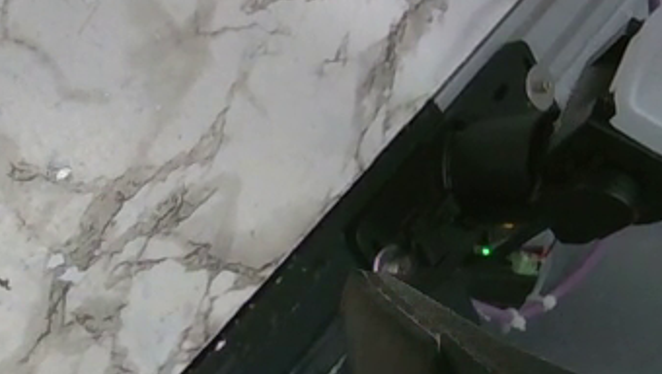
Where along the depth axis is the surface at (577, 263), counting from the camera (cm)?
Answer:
61.1
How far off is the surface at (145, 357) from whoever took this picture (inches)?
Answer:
15.0
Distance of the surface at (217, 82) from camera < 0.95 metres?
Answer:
Yes
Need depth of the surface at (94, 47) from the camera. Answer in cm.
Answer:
36.8
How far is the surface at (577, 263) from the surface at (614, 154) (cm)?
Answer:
19.9
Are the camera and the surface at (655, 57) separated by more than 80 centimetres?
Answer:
No
